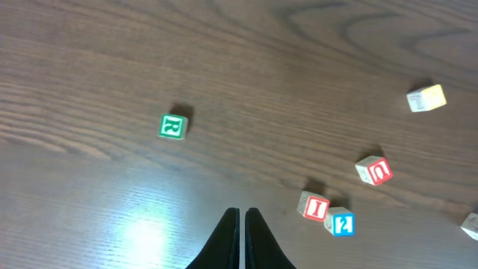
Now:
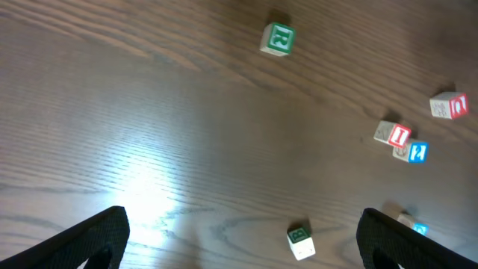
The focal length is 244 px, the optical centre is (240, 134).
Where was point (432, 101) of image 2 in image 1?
[357, 166]
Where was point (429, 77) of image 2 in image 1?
[348, 142]
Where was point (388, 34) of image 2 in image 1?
[293, 107]
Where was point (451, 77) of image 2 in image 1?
[373, 140]
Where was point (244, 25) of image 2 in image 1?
[147, 115]
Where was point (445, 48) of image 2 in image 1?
[358, 113]
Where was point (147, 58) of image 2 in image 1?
[62, 152]
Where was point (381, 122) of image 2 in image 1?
[302, 192]
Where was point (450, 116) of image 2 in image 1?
[373, 183]
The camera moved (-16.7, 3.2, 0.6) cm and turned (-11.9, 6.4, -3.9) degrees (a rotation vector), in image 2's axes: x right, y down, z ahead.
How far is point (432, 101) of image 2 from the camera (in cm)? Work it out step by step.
Same point in image 1: (357, 166)
Lens distortion: small
Corrected for the turn = (357, 166) rotated by (11.9, -6.4, 3.9) degrees = (324, 121)
Parallax in x = 324 − 432 = -108 px
Pixels from centre = 324 − 240 = 84 px
Depth = (focal length × move right − pixels from centre × move ahead) / parallax = (244 × (-16.7) − 84 × 0.6) / (-108) = (-4074.8 − 50.4) / (-108) = -4125.2 / (-108) = 38.2 cm
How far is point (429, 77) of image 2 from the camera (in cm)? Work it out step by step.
Same point in image 1: (348, 142)
Lens distortion: small
Corrected for the turn = (348, 142) rotated by (11.9, -6.4, 3.9) degrees = (319, 98)
Parallax in x = 319 − 429 = -110 px
Pixels from centre = 319 − 240 = 79 px
Depth = (focal length × move right − pixels from centre × move ahead) / parallax = (244 × (-16.7) − 79 × 0.6) / (-110) = (-4074.8 − 47.4) / (-110) = -4122.2 / (-110) = 37.5 cm
